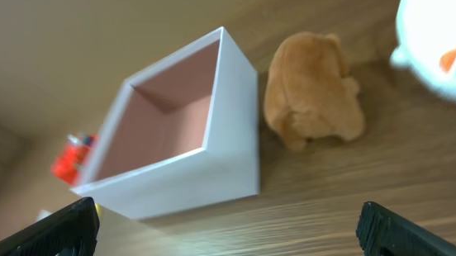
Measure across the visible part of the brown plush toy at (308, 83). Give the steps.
Actual size ≈ 9.7 cm
Edge pixels: (299, 33), (318, 137)
Size in pixels = √((318 − 299)² + (137 − 33)²) = 106 px
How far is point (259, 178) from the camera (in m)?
0.285
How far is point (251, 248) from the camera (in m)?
0.243
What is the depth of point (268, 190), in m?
0.270
